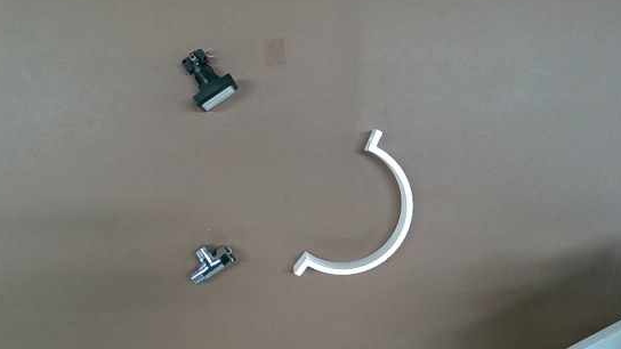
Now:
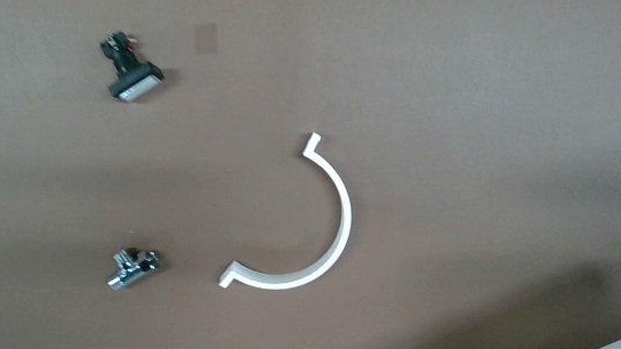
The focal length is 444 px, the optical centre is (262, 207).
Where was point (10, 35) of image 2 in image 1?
[100, 58]
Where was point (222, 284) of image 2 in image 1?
[296, 272]
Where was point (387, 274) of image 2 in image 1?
[445, 255]
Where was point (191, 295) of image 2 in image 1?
[266, 286]
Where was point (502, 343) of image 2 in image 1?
[555, 315]
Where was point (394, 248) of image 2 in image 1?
[450, 231]
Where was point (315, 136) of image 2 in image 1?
[377, 132]
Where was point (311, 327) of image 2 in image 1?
[377, 310]
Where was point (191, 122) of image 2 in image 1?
[263, 126]
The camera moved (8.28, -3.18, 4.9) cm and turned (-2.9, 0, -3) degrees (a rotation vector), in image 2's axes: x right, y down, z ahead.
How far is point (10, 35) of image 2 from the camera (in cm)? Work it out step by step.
Match in image 1: (100, 58)
Lens distortion: small
With the camera's turn undone = (100, 58) rotated by (2.9, 0, 3) degrees = (106, 24)
Parallax in x = 106 - 10 = 96 px
Pixels from centre = 106 - 262 = -156 px
Depth = (focal length × move right - pixels from centre × move ahead) / parallax = (444 × 8.28 - (-156) × 4.9) / 96 = (3676.32 - (-764.4)) / 96 = 4440.72 / 96 = 46.3 cm
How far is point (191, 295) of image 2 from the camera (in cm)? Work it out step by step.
Match in image 1: (266, 286)
Lens distortion: small
With the camera's turn undone = (266, 286) rotated by (2.9, 0, 3) degrees = (262, 263)
Parallax in x = 262 - 191 = 71 px
Pixels from centre = 262 - 262 = 0 px
Depth = (focal length × move right - pixels from centre × move ahead) / parallax = (444 × 8.28 - 0 × 4.9) / 71 = (3676.32 - 0) / 71 = 3676.32 / 71 = 51.8 cm
